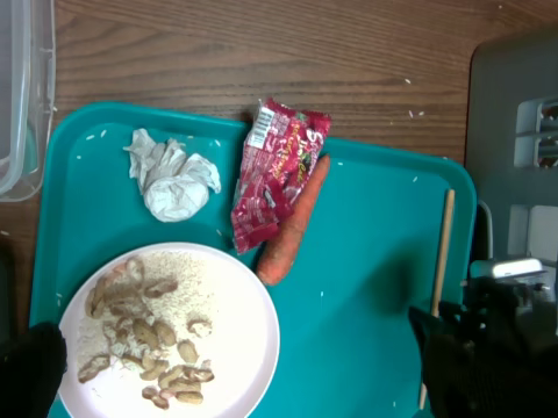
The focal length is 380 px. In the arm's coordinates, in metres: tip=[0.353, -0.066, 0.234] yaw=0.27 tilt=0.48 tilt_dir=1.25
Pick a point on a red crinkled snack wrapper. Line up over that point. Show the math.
Red crinkled snack wrapper: pixel (286, 137)
Spot straight below the gripper: (165, 231)
Offset right in the image ≈ 0.097 m
Offset up in the image ≈ 0.081 m
Image right, in the arm's axes = (cos(yaw), sin(yaw)) = (cos(0.27), sin(0.27)) = (0.964, 0.267)
Image up, in the arm's axes = (-sin(yaw), cos(yaw)) = (-0.267, 0.964)
Move = offset right × image right + offset up × image up = 0.097 × (0.964, 0.267) + 0.081 × (-0.267, 0.964) = (0.072, 0.104) m
New position = tip + move = (0.353, -0.066) + (0.072, 0.104) = (0.425, 0.038) m
Length of the move = √(0.072² + 0.104²) = 0.126 m
Lined up to begin with (within 0.02 m)? 0.126 ≥ 0.02, so no
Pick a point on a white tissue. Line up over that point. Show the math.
White tissue: pixel (176, 178)
Spot straight below the gripper: (165, 231)
Offset right in the image ≈ 0.006 m
Offset up in the image ≈ 0.045 m
Image right, in the arm's axes = (cos(yaw), sin(yaw)) = (cos(0.27), sin(0.27)) = (0.964, 0.267)
Image up, in the arm's axes = (-sin(yaw), cos(yaw)) = (-0.267, 0.964)
Move = offset right × image right + offset up × image up = 0.006 × (0.964, 0.267) + 0.045 × (-0.267, 0.964) = (-0.006, 0.045) m
New position = tip + move = (0.353, -0.066) + (-0.006, 0.045) = (0.347, -0.021) m
Length of the move = √((-0.006)² + 0.045²) = 0.045 m
Lined up to begin with (within 0.02 m)? 0.045 ≥ 0.02, so no
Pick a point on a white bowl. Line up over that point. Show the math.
White bowl: pixel (108, 396)
Spot straight below the gripper: (165, 231)
Offset right in the image ≈ -0.049 m
Offset up in the image ≈ -0.140 m
Image right, in the arm's axes = (cos(yaw), sin(yaw)) = (cos(0.27), sin(0.27)) = (0.964, 0.267)
Image up, in the arm's axes = (-sin(yaw), cos(yaw)) = (-0.267, 0.964)
Move = offset right × image right + offset up × image up = -0.049 × (0.964, 0.267) + (-0.140) × (-0.267, 0.964) = (-0.010, -0.148) m
New position = tip + move = (0.353, -0.066) + (-0.010, -0.148) = (0.343, -0.214) m
Length of the move = √((-0.010)² + (-0.148)²) = 0.148 m
Lined up to begin with (within 0.02 m)? 0.148 ≥ 0.02, so no
